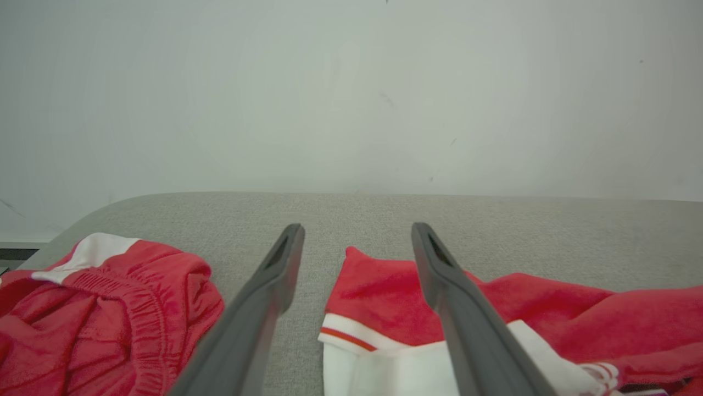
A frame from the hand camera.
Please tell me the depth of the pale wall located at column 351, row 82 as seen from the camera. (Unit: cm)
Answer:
About 52.1 centimeters from the camera.
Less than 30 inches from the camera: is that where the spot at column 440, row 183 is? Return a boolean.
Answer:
true
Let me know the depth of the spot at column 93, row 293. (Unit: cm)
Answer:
Roughly 16.7 centimeters.
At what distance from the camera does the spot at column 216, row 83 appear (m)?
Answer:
The spot at column 216, row 83 sits about 0.507 meters away.
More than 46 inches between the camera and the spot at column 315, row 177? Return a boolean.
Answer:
false
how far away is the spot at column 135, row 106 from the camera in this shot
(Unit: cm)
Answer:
The spot at column 135, row 106 sits about 51.7 centimeters away.
